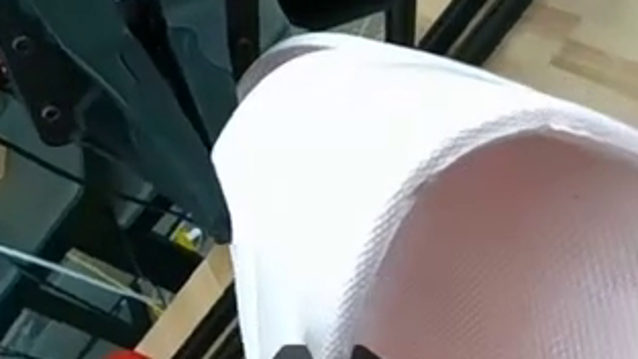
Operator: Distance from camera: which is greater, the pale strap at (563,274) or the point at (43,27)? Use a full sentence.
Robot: Given the pale strap at (563,274) and the point at (43,27), the farther one from the lens is the point at (43,27).
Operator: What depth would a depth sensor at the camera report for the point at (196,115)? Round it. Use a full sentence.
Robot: The point at (196,115) appears at a camera distance of 16 cm.
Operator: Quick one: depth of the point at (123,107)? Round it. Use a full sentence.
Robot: From where the picture was taken, the point at (123,107) is about 16 cm away.
